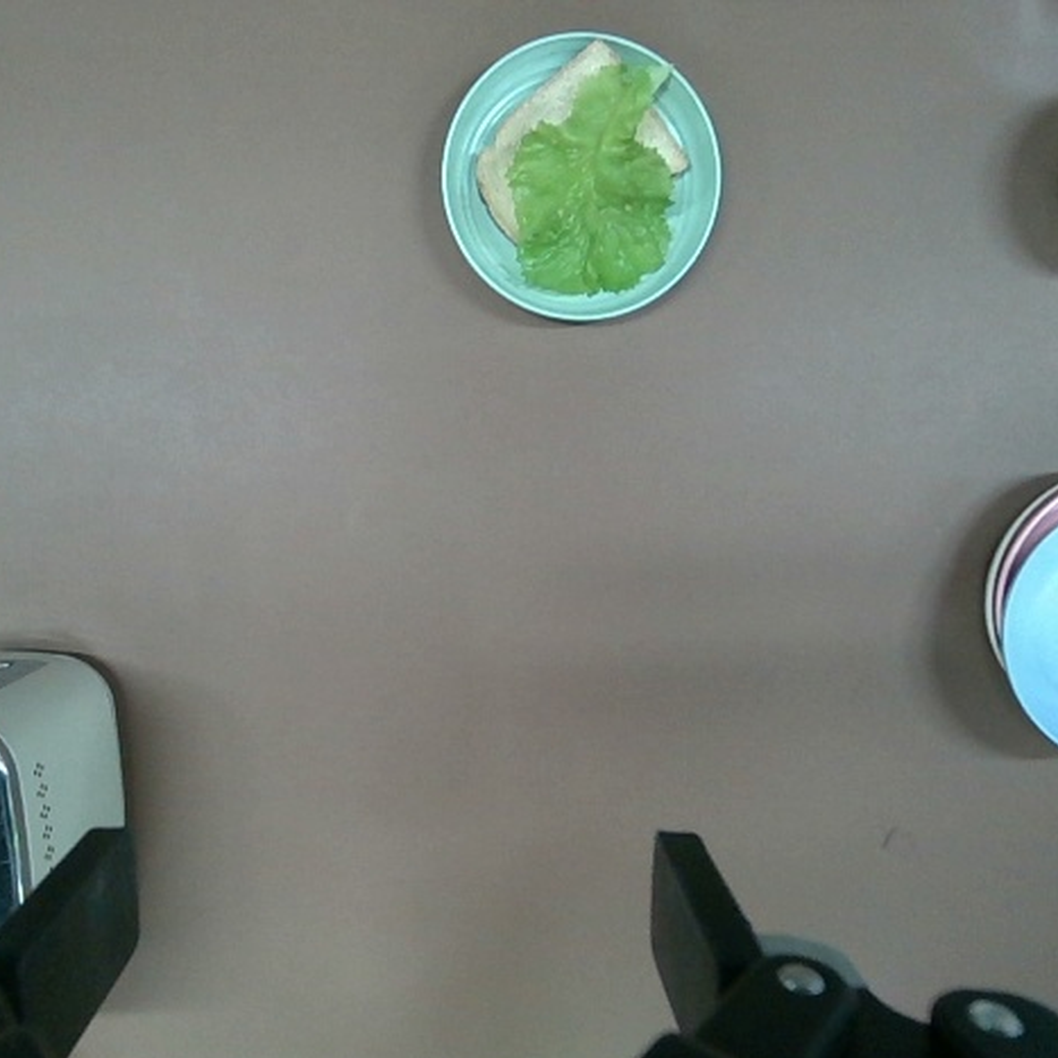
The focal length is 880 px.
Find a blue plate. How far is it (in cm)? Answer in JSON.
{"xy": [519, 73], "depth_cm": 61.9}
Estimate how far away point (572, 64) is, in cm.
60.8
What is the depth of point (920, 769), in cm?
68.5
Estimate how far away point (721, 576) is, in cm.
66.7
